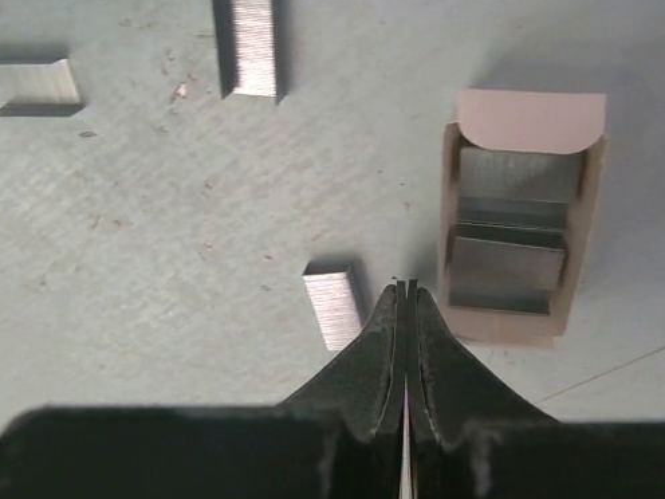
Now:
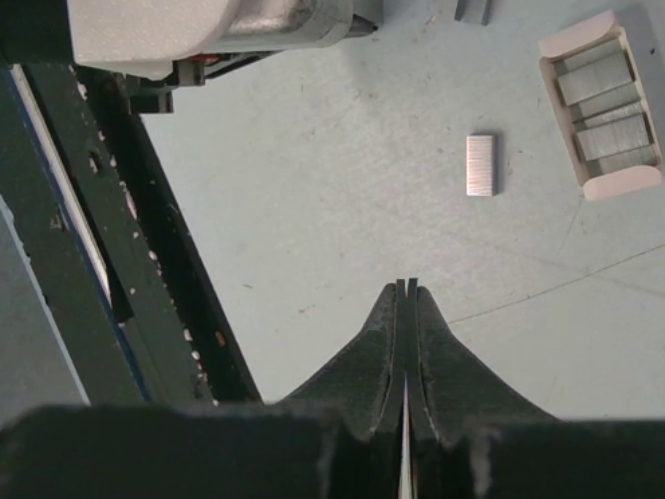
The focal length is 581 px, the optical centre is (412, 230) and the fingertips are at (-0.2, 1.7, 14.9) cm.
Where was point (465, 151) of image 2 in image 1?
[306, 286]
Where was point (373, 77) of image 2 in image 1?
[108, 193]
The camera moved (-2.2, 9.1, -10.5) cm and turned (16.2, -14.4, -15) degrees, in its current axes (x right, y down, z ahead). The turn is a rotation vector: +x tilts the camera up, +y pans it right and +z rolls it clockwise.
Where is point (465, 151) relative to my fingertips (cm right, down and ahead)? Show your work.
Same point in image 1: (306, 286)
Lens distortion: small
Corrected for the turn = (306, 286) rotated by (-16.2, 14.4, 15) degrees = (417, 445)
Shift in y = 445 - 151 = 294 px
Pixels from centre = 445 - 230 = 215 px
Depth = (focal length * move down - pixels from centre * move ahead) / shift = (581 * 9.1 - 215 * (-10.5)) / 294 = (5287.1 - (-2257.5)) / 294 = 7544.6 / 294 = 25.7 cm
Right of the camera = (x - centre x) * depth / focal length = (465 - 412) * 25.7 / 581 = 2.3 cm
Down from the camera = (y - centre y) * depth / focal length = (151 - 230) * 25.7 / 581 = -3.5 cm
From the fingertips = (right, down, depth) - fingertips = (2.3, -3.5, 25.7) - (-0.2, 1.7, 14.9) = (2.5, -5.2, 10.8) cm
Between the fingers? no
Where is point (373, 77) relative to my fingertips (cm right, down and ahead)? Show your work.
Same point in image 1: (108, 193)
Lens distortion: small
Corrected for the turn = (108, 193) rotated by (-16.2, 14.4, 15) degrees = (271, 300)
Shift in y = 300 - 77 = 223 px
Pixels from centre = 300 - 230 = 70 px
Depth = (focal length * move down - pixels from centre * move ahead) / shift = (581 * 9.1 - 70 * (-10.5)) / 223 = (5287.1 - (-735)) / 223 = 6022.1 / 223 = 27.0 cm
Right of the camera = (x - centre x) * depth / focal length = (373 - 412) * 27.0 / 581 = -1.8 cm
Down from the camera = (y - centre y) * depth / focal length = (77 - 230) * 27.0 / 581 = -7.1 cm
From the fingertips = (right, down, depth) - fingertips = (-1.8, -7.1, 27.0) - (-0.2, 1.7, 14.9) = (-1.6, -8.8, 12.1) cm
Between the fingers? no
